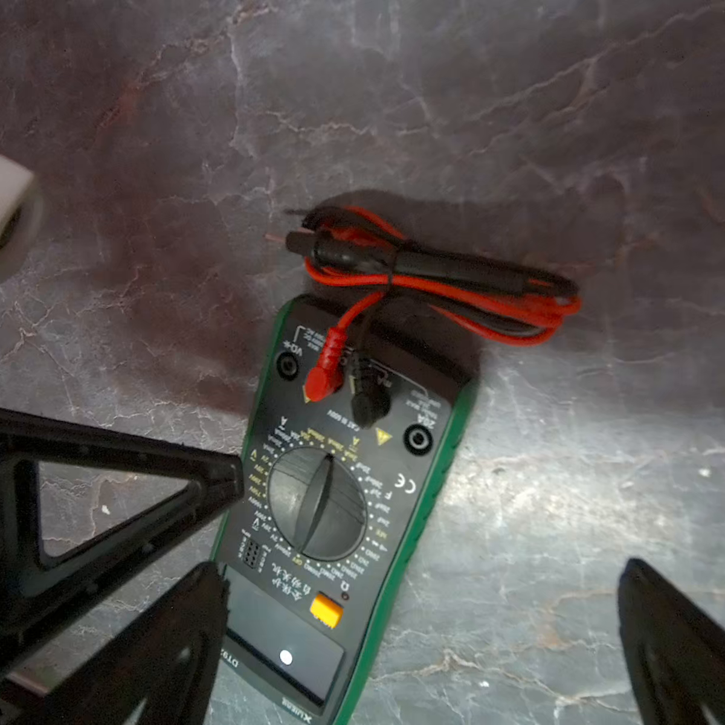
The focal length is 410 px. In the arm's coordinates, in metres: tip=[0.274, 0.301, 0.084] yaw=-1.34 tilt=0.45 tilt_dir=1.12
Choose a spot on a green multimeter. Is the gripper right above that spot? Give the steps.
Green multimeter: at (315, 545)
Where the gripper would land: (481, 459)
Error right in the picture: about -0.060 m
Error up in the picture: about -0.032 m
Picture right, in the arm's axes = (cos(yaw), sin(yaw)) = (cos(-1.34), sin(-1.34)) = (0.229, -0.973)
Picture up, in the arm's axes = (-sin(yaw), cos(yaw)) = (0.973, 0.229)
Move = error right * picture right + error up * picture up = -0.060 * (0.229, -0.973) + (-0.032) * (0.973, 0.229) = (-0.045, 0.051) m
Target = tip + move = (0.274, 0.301) + (-0.045, 0.051) = (0.229, 0.352) m
Distance to move = sqrt((-0.045)^2 + 0.051^2) = 0.068 m
Lined up (within 0.02 m)? 0.068 >= 0.02, so no
